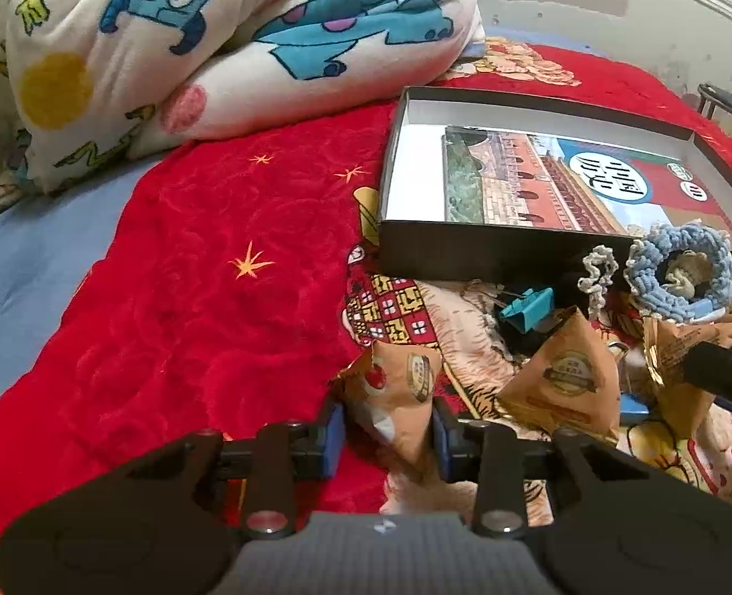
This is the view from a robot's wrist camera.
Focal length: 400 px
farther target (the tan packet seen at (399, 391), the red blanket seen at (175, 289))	the red blanket
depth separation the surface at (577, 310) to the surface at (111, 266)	10 cm
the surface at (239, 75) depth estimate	36 cm
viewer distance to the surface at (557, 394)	15 cm
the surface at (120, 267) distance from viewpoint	25 cm
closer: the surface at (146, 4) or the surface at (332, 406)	the surface at (332, 406)
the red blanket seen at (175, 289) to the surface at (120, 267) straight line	7 cm
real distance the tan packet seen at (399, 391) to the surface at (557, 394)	7 cm
